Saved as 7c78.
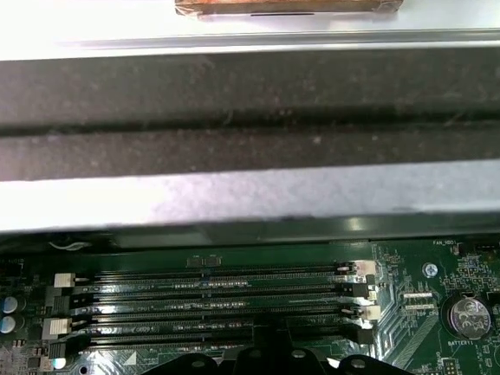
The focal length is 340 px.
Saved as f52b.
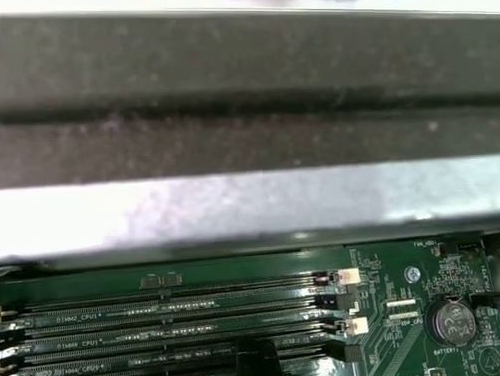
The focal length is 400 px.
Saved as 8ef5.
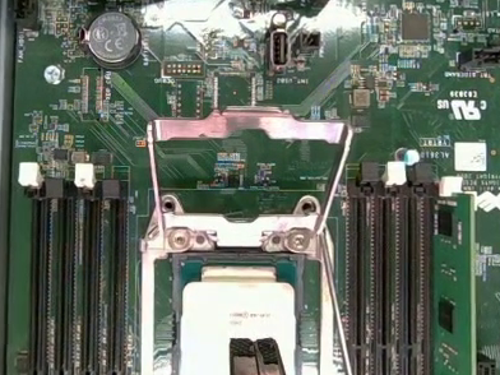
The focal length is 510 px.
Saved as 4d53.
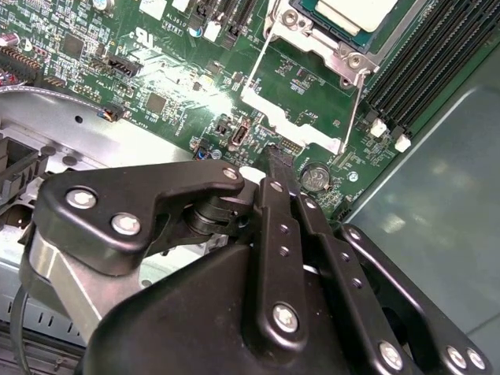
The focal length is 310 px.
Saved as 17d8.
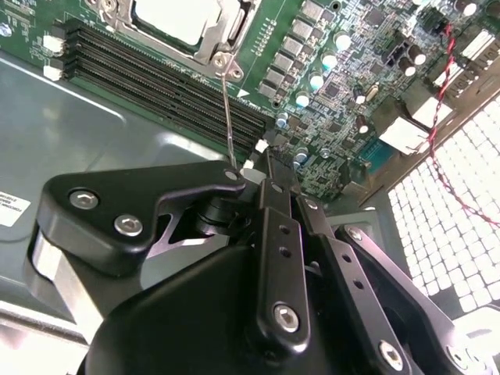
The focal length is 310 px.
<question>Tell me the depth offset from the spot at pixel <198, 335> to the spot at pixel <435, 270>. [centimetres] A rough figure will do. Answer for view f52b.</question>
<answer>3 cm</answer>
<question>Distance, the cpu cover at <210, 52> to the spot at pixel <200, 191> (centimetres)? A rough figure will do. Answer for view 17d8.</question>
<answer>12 cm</answer>
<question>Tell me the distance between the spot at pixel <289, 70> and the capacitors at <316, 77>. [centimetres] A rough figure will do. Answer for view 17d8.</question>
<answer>2 cm</answer>
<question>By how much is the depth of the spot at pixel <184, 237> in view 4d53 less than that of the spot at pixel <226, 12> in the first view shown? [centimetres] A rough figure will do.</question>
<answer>13 cm</answer>
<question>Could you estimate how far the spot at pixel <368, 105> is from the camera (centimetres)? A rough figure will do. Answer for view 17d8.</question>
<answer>20 cm</answer>
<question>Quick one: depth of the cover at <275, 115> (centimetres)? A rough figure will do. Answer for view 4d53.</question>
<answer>15 cm</answer>
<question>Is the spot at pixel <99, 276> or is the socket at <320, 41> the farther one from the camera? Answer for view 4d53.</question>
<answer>The socket at <320, 41></answer>
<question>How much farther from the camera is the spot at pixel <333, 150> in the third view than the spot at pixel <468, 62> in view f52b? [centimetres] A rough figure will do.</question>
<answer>17 cm</answer>
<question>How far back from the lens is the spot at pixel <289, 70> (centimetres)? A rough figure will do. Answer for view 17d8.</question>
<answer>19 cm</answer>
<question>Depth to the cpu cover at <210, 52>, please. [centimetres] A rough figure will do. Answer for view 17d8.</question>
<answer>18 cm</answer>
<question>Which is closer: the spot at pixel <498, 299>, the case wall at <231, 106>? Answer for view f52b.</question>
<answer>The case wall at <231, 106></answer>
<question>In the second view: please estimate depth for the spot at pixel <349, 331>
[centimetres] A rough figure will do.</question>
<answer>17 cm</answer>
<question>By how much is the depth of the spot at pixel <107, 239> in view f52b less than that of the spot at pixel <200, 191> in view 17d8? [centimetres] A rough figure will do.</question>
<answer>7 cm</answer>
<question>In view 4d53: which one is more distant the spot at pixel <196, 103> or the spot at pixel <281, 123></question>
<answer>The spot at pixel <196, 103></answer>
